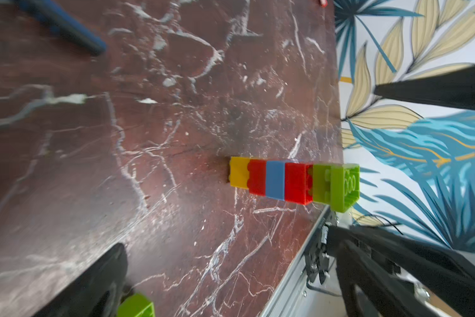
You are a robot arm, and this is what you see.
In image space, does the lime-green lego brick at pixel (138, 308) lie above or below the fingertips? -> Below.
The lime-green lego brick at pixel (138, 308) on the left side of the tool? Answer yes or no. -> Yes.
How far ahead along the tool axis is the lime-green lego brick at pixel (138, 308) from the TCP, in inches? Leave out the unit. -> 0.7
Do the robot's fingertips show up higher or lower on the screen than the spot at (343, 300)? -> Higher.
